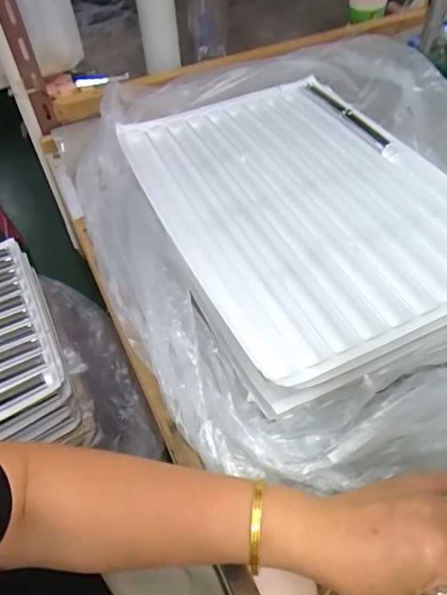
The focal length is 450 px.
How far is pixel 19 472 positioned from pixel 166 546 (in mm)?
110

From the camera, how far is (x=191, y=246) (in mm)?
501

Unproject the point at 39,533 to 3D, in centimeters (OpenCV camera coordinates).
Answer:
(-11.9, 15.3, 30.3)

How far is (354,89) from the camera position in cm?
68.3

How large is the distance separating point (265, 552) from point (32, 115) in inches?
27.92

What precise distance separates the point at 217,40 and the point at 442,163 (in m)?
0.52

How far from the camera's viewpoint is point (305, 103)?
2.084ft

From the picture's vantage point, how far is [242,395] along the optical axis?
0.43 meters

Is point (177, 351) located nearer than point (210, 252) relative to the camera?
Yes

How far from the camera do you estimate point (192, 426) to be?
0.40m

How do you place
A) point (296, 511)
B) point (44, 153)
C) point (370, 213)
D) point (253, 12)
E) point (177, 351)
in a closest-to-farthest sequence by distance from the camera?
point (296, 511) → point (177, 351) → point (370, 213) → point (44, 153) → point (253, 12)

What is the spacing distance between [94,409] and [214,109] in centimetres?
47.3

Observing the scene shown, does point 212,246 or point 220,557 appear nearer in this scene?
point 220,557

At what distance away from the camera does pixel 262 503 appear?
0.30 metres

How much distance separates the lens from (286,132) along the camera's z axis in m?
0.59

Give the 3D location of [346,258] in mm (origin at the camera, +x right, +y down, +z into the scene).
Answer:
(123, -40, 451)

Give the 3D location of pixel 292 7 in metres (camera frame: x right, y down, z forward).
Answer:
(0.172, -0.718, 1.096)

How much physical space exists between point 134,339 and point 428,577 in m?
0.32

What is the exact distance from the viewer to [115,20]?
1.03m

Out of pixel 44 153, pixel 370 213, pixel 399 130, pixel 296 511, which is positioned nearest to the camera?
pixel 296 511

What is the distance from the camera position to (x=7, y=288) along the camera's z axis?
26.91 inches

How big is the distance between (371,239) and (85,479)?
0.34 metres

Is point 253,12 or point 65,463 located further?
point 253,12
